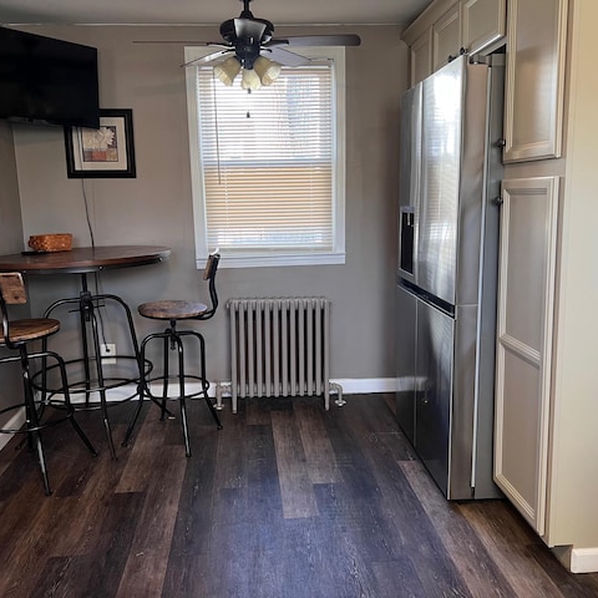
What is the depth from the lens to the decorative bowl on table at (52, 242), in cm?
317.8
